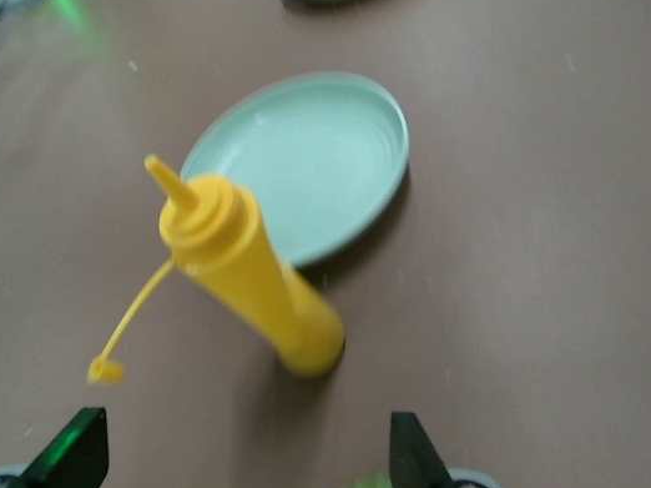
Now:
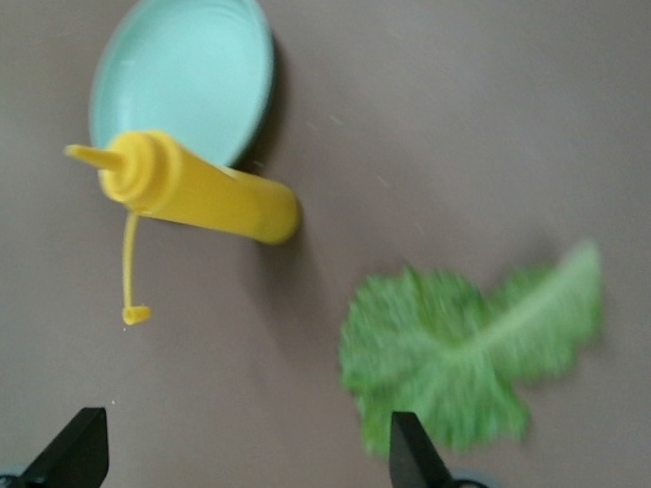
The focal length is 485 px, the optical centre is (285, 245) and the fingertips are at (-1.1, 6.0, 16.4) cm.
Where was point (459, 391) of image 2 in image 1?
out of view
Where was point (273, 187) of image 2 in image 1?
[327, 315]
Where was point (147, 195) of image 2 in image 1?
[198, 252]
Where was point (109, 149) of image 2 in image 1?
[189, 183]
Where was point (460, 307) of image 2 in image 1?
out of view
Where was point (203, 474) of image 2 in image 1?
out of view
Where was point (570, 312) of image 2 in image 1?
out of view
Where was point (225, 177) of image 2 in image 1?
[285, 276]
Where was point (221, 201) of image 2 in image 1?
[268, 298]
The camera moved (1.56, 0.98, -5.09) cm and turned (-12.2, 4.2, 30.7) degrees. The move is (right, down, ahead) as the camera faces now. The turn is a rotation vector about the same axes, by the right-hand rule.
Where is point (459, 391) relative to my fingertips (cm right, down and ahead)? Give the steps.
Match in image 1: out of view, so can't triangulate
Depth by eye ≈ 28.2 cm
Right of the camera = (x − centre x) × depth ÷ focal length = (459 − 285) × 28.2 ÷ 485 = 10.1 cm
Down from the camera = (y − centre y) × depth ÷ focal length = (391 − 245) × 28.2 ÷ 485 = 8.5 cm
Offset = (right, down, depth) − fingertips = (10.1, 8.5, 28.2) − (-1.1, 6.0, 16.4) = (11.2, 2.5, 11.8) cm
Is that point where the fingertips would close? no
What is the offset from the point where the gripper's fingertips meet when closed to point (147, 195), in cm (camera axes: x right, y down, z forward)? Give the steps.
Match in image 1: (198, 252)
Lens distortion: small
Corrected for the turn = (198, 252) rotated by (12.2, -4.2, -30.7) degrees = (150, 206)
Disparity in y = 206 − 195 = 11 px
Pixels from centre = 206 − 245 = -39 px
Depth = (focal length × move down − pixels from centre × move ahead) ÷ disparity = (485 × 0.98 − (-39) × (-5.09)) ÷ 11 = (475.3 − 198.51) ÷ 11 = 276.79 ÷ 11 = 25.2 cm
Right of the camera = (x − centre x) × depth ÷ focal length = (147 − 285) × 25.2 ÷ 485 = -7.2 cm
Down from the camera = (y − centre y) × depth ÷ focal length = (195 − 245) × 25.2 ÷ 485 = -2.6 cm
Offset = (right, down, depth) − fingertips = (-7.2, -2.6, 25.2) − (-1.1, 6.0, 16.4) = (-6.1, -8.6, 8.8) cm
Is that point where the fingertips would close? no
